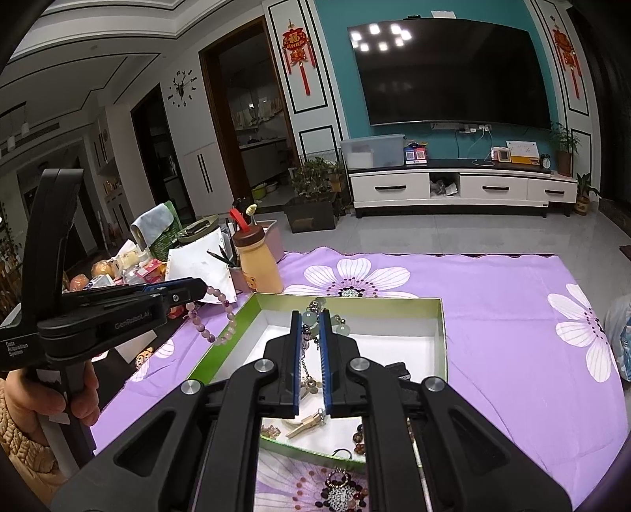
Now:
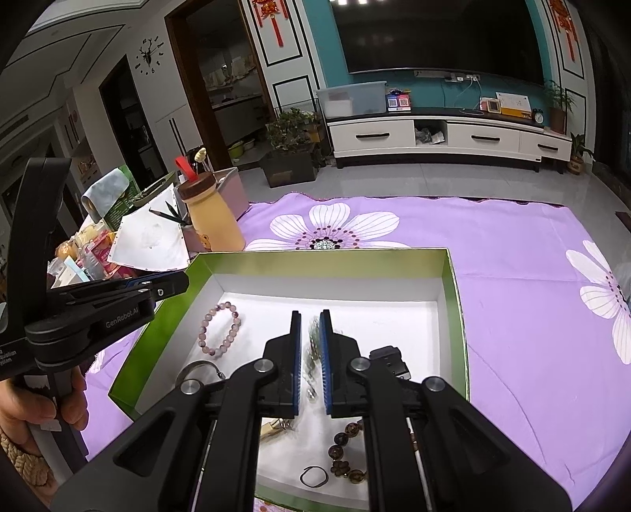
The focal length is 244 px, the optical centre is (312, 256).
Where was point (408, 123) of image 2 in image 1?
[424, 175]
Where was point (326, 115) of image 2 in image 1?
[348, 167]
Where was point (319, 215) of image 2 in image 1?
[345, 268]
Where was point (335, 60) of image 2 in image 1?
[357, 111]
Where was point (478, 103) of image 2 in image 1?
[489, 153]
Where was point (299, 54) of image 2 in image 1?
[324, 104]
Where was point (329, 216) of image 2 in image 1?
[353, 269]
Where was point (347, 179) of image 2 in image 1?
[365, 229]
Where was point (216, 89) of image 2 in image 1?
[243, 129]
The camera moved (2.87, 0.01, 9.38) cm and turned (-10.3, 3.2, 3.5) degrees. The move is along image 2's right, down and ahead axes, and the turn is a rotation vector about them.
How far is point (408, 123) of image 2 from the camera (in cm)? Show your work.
In image 1: (424, 175)
Lens distortion: too large to triangulate
Depth by eye ≈ 135.8 cm
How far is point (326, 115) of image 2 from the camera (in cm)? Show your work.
In image 1: (348, 167)
Lens distortion: too large to triangulate
Depth by eye ≈ 151.1 cm
